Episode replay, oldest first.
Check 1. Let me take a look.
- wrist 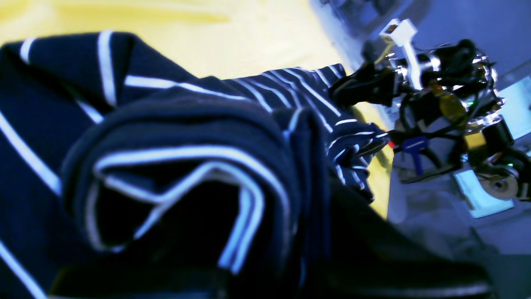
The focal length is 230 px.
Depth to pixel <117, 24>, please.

15.8 cm.

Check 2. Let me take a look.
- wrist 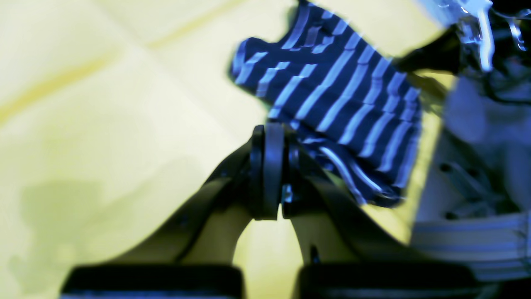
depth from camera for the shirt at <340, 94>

27.8 cm.

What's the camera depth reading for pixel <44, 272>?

13.3 cm.

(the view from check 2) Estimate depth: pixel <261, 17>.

28.0 cm.

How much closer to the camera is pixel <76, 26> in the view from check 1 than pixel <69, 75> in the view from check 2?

3.6 cm.

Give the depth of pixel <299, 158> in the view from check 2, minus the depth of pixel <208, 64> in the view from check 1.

-11.7 cm.

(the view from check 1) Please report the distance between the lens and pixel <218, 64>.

21.8 cm.

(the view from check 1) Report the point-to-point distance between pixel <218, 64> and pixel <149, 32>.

6.2 cm.

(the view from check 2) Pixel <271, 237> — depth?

19.6 cm.

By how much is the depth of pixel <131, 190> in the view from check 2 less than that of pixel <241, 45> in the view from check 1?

9.2 cm.

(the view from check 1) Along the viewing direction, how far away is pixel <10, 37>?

11.0 cm.

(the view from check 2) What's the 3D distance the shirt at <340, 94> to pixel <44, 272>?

30.3 cm.

